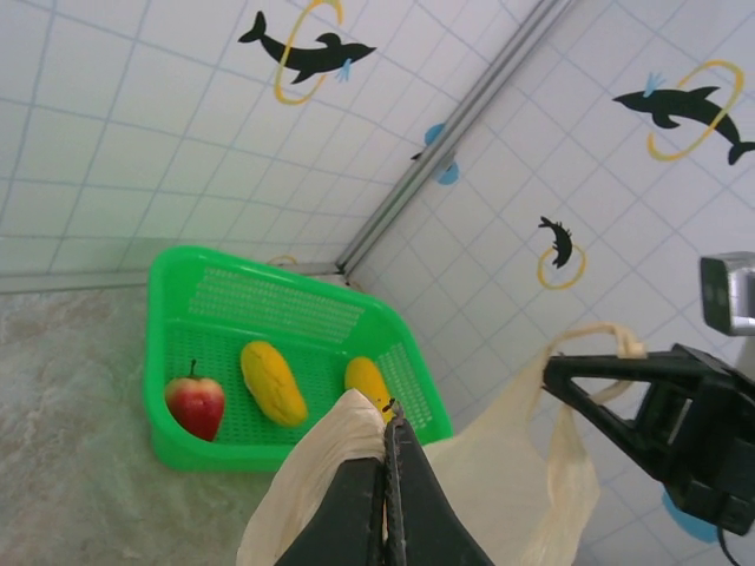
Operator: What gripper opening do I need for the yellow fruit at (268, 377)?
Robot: 2.0 in.
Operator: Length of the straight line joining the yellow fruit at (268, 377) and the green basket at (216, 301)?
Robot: 4.8 in.
